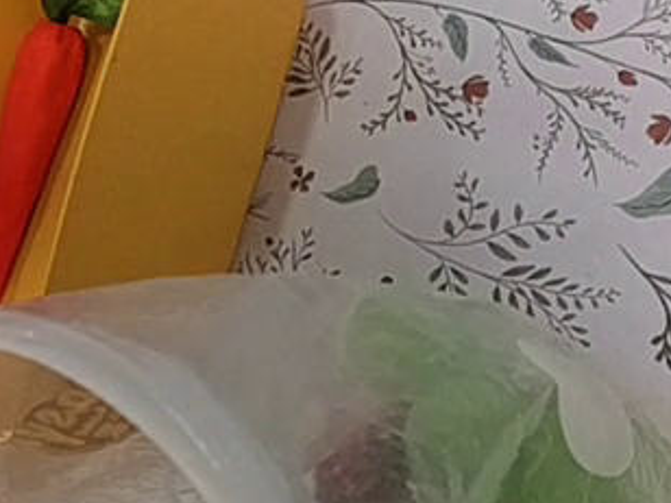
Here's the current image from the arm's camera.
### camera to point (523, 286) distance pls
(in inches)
10.8

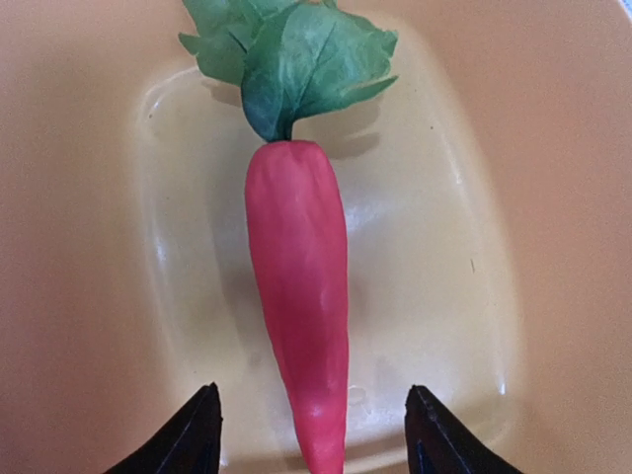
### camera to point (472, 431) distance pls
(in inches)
6.1

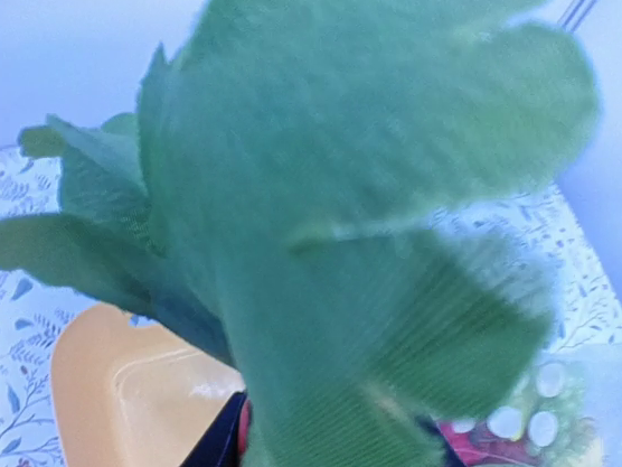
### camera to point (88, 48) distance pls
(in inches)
13.7

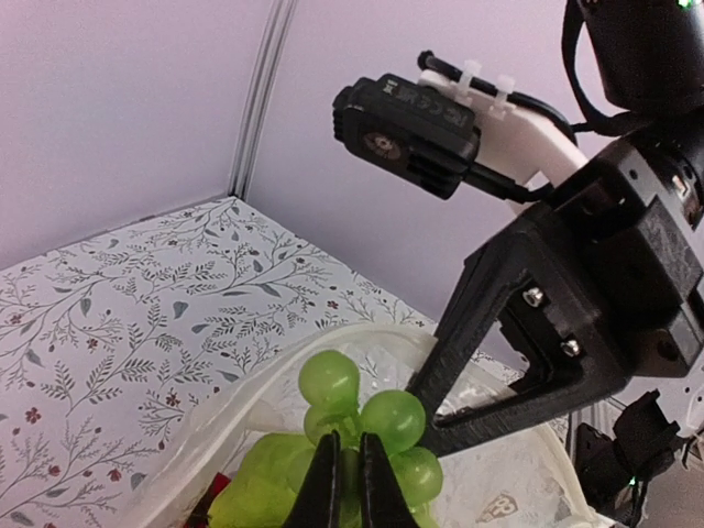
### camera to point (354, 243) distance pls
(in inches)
26.1

